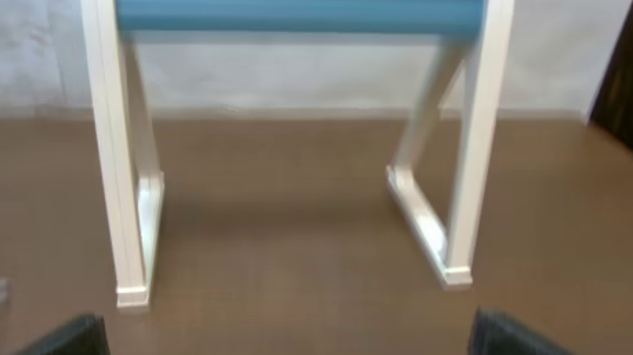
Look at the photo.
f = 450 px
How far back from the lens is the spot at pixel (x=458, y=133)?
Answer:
66 cm
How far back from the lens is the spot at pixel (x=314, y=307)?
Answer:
39 cm
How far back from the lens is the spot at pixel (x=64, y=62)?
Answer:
58 cm
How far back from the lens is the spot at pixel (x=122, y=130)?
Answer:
31 cm
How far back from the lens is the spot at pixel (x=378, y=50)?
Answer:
65 cm
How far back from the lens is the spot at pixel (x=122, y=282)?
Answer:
36 cm
